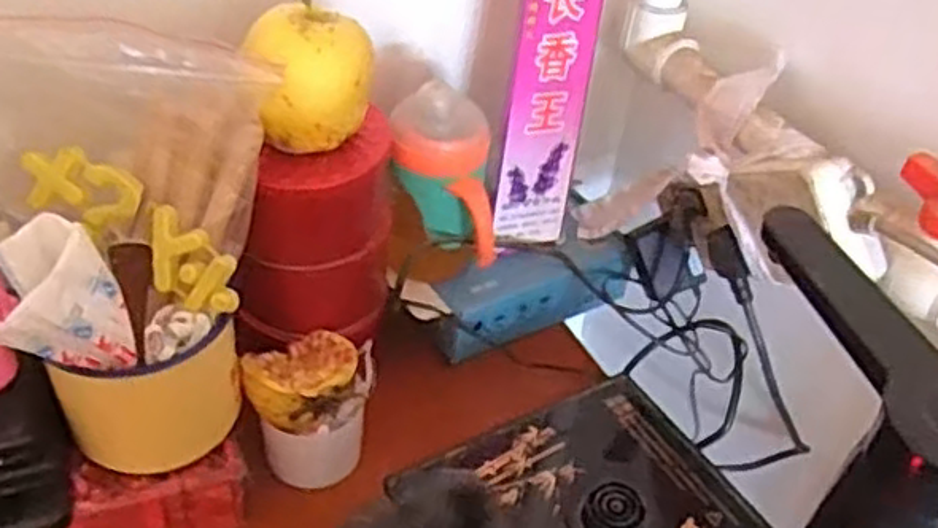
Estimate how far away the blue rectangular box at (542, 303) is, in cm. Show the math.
Opposite edges: (438, 329), (625, 255)
Real span ≈ 14.9 cm
Span in the image = √((625 - 438)² + (329 - 255)²) = 201 px
Focal length ≈ 950 px
Distance = focal length × real span / span in the image = 950 × 14.9 / 201 = 70.4 cm
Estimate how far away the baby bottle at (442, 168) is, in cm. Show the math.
Opposite edges: (441, 80), (439, 282)
Real span ≈ 13.3 cm
Span in the image = √((441 - 439)² + (282 - 80)²) = 202 px
Distance = focal length × real span / span in the image = 950 × 13.3 / 202 = 62.5 cm
